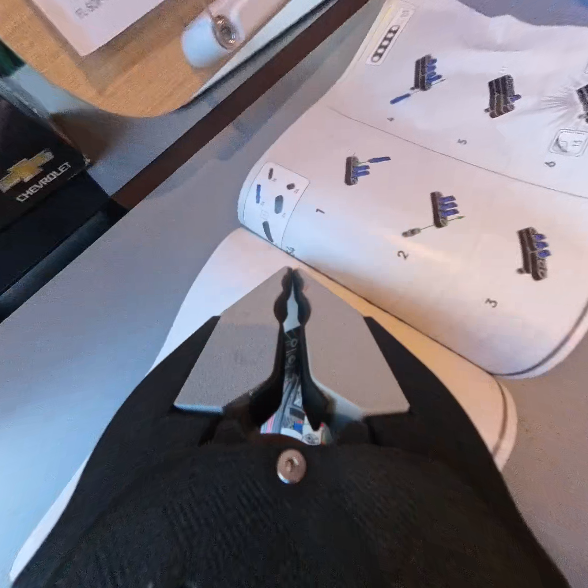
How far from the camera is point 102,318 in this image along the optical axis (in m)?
0.180

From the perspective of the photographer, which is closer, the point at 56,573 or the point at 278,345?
the point at 56,573

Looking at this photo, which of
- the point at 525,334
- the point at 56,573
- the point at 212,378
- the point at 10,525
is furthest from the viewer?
the point at 10,525

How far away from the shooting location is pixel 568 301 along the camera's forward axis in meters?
0.127

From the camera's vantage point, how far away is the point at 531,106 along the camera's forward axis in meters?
0.162

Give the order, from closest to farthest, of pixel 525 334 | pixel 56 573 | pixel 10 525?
pixel 56 573 < pixel 525 334 < pixel 10 525

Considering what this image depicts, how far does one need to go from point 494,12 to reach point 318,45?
0.493 feet

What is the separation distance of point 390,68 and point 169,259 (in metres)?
0.228

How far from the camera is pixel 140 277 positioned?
18.4cm

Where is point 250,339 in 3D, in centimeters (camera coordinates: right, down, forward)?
(-1.5, 1.6, 8.5)

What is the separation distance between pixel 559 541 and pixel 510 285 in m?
0.158

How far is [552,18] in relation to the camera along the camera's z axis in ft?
0.672

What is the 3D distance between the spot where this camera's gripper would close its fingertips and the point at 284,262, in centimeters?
0.8

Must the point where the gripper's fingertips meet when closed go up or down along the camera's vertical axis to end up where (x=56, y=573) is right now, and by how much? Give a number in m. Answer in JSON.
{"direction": "down", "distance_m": 0.059}

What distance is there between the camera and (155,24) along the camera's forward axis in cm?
11.6

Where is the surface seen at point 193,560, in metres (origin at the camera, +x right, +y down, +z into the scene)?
(-0.016, 0.042, 0.039)

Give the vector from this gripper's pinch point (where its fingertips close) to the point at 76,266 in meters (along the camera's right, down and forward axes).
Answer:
(-0.164, -0.006, 0.035)

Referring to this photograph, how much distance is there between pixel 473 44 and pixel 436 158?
4.52 inches

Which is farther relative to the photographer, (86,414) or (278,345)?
(86,414)

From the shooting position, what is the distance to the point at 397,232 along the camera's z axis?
0.466 ft

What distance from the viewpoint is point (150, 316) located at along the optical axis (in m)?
0.179

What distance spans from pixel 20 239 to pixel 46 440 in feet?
0.498

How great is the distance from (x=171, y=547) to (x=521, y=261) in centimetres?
17.9

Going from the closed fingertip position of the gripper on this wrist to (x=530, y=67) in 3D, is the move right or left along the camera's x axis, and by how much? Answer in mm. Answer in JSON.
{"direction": "right", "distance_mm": 164}

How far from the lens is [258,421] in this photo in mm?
74

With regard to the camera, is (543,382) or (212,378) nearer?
(212,378)

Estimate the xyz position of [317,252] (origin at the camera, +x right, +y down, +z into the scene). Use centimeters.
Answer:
(1.4, -2.4, 14.6)
